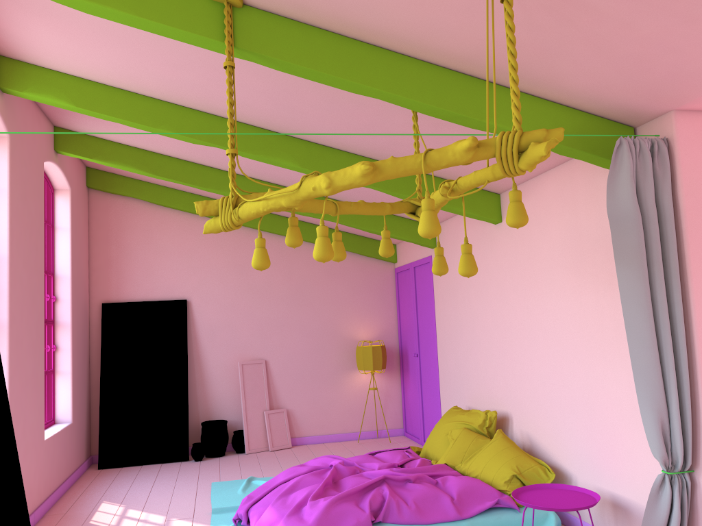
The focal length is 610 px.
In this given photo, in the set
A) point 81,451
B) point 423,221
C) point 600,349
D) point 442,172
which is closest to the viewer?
point 423,221

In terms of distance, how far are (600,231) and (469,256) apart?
5.86 ft

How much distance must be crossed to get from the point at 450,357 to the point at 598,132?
396cm

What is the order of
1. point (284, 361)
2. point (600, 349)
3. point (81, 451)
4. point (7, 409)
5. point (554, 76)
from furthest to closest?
point (284, 361) → point (81, 451) → point (600, 349) → point (7, 409) → point (554, 76)

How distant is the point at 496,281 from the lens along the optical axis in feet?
20.0

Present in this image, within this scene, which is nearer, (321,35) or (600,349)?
(321,35)

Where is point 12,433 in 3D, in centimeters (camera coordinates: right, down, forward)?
(-224, 108, 403)

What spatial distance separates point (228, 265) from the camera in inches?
354

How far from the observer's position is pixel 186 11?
3455mm

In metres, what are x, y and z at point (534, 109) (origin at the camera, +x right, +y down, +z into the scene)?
(1.17, -1.02, 3.87)

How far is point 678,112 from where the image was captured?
3712 millimetres

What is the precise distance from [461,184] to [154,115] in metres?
3.34

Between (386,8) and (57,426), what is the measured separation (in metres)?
6.19

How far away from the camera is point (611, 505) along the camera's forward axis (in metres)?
4.40

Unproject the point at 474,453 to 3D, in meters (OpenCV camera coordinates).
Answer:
(1.11, 1.66, 5.48)

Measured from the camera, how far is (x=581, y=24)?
3.08m

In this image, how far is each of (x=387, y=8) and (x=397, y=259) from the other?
624 centimetres

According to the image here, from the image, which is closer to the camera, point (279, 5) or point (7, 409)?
point (279, 5)

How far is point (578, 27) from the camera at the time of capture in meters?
3.10

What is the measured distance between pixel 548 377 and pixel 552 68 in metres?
2.72

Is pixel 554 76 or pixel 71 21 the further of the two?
pixel 71 21

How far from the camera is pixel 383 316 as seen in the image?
9413 mm

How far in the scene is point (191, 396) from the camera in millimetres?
8691
